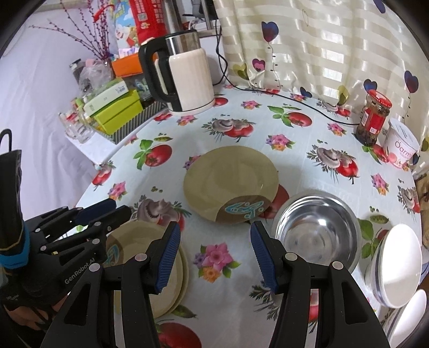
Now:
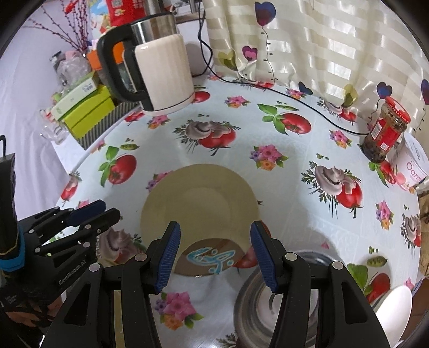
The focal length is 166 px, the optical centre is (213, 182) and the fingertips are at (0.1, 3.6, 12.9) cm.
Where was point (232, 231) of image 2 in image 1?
[258, 190]
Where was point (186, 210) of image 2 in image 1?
[220, 179]
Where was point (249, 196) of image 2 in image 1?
[269, 165]
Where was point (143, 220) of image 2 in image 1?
[183, 190]
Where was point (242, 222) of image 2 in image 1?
[265, 184]
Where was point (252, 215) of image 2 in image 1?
[274, 179]
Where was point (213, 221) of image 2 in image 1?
[243, 185]
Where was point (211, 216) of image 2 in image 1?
[241, 182]
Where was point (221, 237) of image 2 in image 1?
[250, 194]
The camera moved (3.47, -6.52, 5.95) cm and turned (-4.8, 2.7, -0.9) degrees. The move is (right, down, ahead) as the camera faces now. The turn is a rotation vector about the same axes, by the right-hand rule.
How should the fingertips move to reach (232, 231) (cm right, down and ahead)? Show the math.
In image 1: (258, 190)
Lens distortion: small
With the camera's turn undone = (258, 190) rotated by (4.8, -2.7, 0.9) degrees = (250, 177)
Parallax in y = 177 - 231 = -54 px
Pixels from centre = 177 - 182 = -5 px
Depth = (focal length * move down - pixels from centre * move ahead) / parallax = (166 * (-6.52) - (-5) * 5.95) / (-54) = (-1082.32 - (-29.75)) / (-54) = -1052.57 / (-54) = 19.5 cm
Right of the camera: about 2.2 cm
Down from the camera: about 5.9 cm
Offset = (right, down, depth) - fingertips = (2.2, 5.9, 19.5) - (0.1, 3.6, 12.9) = (2.1, 2.3, 6.6) cm
Between the fingers? no
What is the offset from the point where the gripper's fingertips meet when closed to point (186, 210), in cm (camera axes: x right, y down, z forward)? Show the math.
In image 1: (220, 179)
Lens distortion: small
With the camera's turn undone = (220, 179) rotated by (4.8, -2.7, 0.9) degrees = (212, 165)
Parallax in y = 165 - 210 = -45 px
Pixels from centre = 165 - 182 = -17 px
Depth = (focal length * move down - pixels from centre * move ahead) / parallax = (166 * (-6.52) - (-17) * 5.95) / (-45) = (-1082.32 - (-101.15)) / (-45) = -981.17 / (-45) = 21.8 cm
Right of the camera = (x - centre x) * depth / focal length = (186 - 213) * 21.8 / 166 = -3.5 cm
Down from the camera = (y - centre y) * depth / focal length = (210 - 182) * 21.8 / 166 = 3.7 cm
Offset = (right, down, depth) - fingertips = (-3.5, 3.7, 21.8) - (0.1, 3.6, 12.9) = (-3.6, 0.1, 8.9) cm
Between the fingers? no
